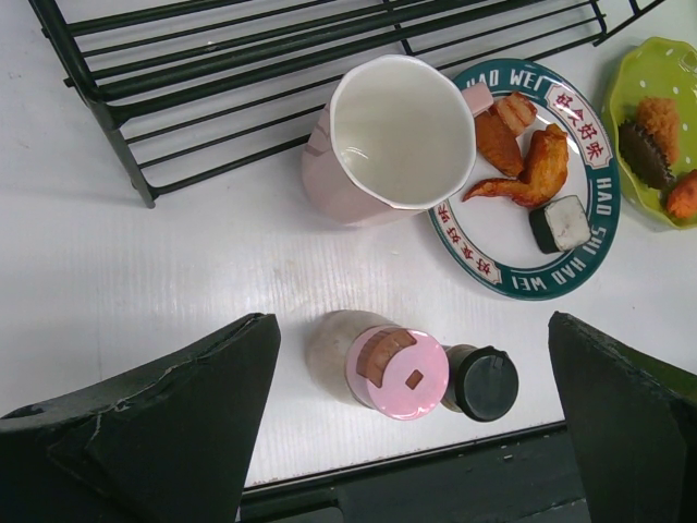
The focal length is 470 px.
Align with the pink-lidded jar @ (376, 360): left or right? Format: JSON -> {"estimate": "left"}
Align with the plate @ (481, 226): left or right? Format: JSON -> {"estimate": "right"}
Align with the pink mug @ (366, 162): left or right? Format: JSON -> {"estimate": "left"}
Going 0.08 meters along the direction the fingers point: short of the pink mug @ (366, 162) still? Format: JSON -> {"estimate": true}
